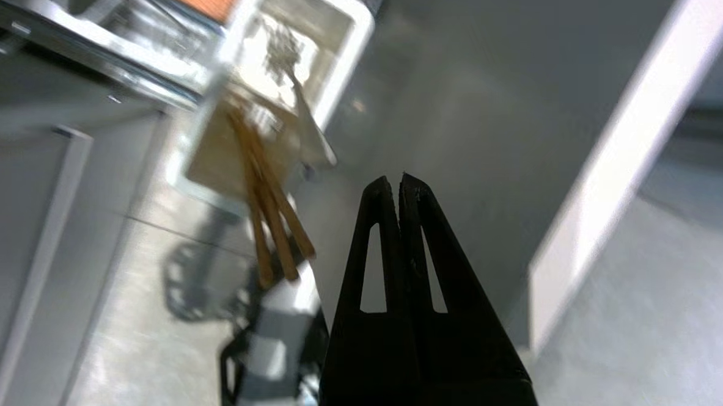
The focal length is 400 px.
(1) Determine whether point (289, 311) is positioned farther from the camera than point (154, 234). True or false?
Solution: False.
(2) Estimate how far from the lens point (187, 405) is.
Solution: 93.2 cm.
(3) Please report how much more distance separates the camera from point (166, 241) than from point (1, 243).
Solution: 50.1 cm.
